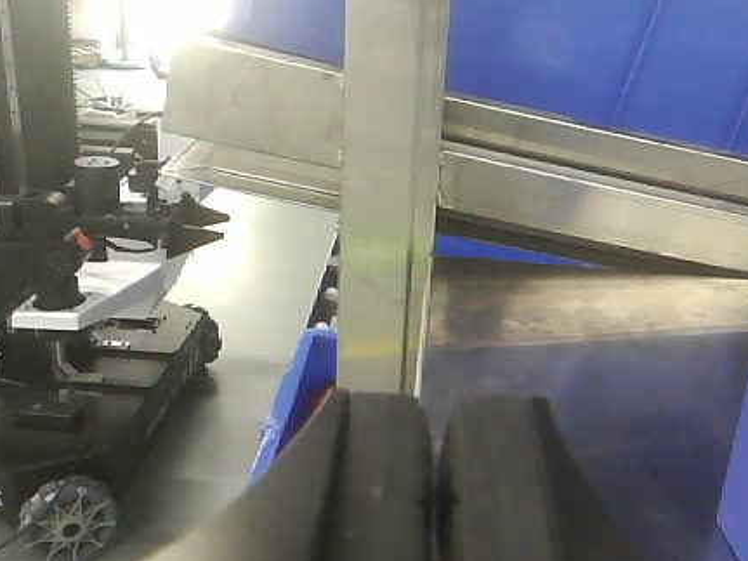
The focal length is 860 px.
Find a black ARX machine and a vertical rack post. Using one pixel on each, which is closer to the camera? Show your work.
Black ARX machine: pixel (54, 327), depth ≈ 124.2 cm
Vertical rack post: pixel (391, 136), depth ≈ 54.4 cm
Comparison: 54.4 < 124.2
Answer: vertical rack post
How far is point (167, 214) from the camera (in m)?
1.188
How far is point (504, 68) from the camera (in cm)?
63.4
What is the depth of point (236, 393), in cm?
187.1
